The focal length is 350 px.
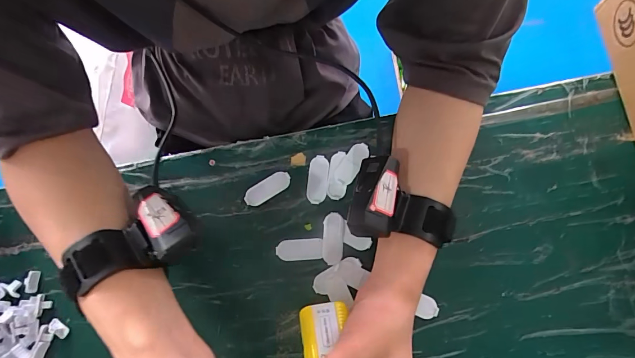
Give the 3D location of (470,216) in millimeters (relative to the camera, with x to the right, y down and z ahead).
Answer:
(153, 37, 352)

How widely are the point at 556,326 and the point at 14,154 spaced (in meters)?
0.478

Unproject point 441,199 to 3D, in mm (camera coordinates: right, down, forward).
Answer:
(107, 17, 303)

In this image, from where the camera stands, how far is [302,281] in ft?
1.129

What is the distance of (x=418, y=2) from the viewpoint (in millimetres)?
299

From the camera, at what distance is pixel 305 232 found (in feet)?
1.163

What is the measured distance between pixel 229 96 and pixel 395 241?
29.7 centimetres

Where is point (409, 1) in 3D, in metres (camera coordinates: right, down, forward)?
(0.080, -0.154, 0.307)

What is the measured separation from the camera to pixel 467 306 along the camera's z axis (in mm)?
331

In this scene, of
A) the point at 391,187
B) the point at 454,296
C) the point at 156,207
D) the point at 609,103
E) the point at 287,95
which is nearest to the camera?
the point at 156,207

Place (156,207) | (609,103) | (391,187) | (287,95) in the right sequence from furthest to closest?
(287,95)
(609,103)
(391,187)
(156,207)

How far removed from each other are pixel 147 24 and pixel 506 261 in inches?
15.87

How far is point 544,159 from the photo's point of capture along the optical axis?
360 mm

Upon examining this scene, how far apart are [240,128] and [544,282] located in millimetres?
395

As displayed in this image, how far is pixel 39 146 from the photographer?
0.279 m

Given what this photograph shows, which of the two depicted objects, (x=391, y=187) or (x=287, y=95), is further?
(x=287, y=95)

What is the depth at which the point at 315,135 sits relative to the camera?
1.244ft

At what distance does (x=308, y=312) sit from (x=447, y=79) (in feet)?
0.775

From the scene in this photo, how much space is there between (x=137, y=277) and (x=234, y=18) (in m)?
0.260

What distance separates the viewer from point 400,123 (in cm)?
34.1

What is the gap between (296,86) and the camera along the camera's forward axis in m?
0.477
